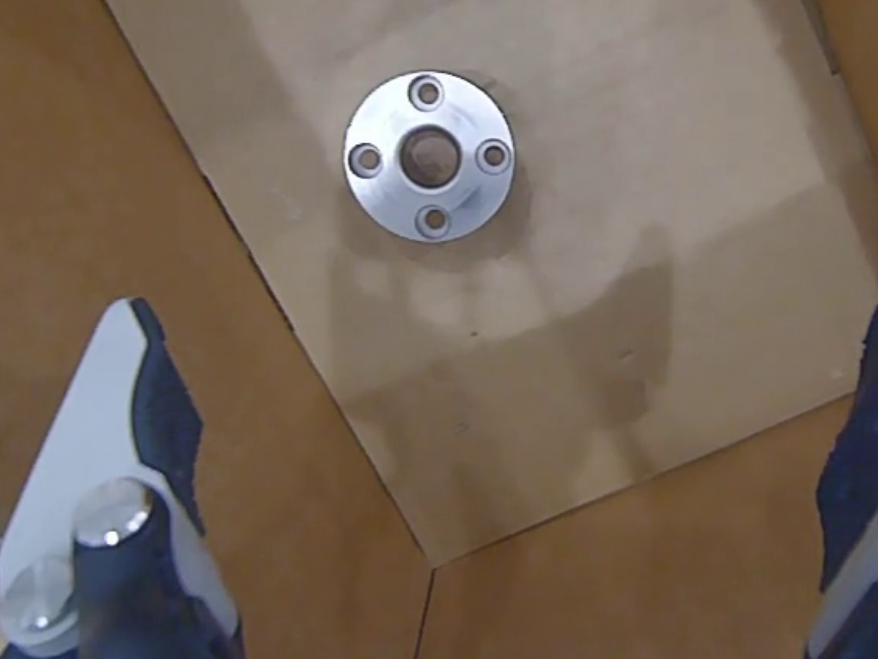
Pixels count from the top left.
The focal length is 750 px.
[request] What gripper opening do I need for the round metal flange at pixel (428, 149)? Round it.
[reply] Somewhere near 6 centimetres.
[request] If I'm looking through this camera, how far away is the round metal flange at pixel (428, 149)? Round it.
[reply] Approximately 25 centimetres.
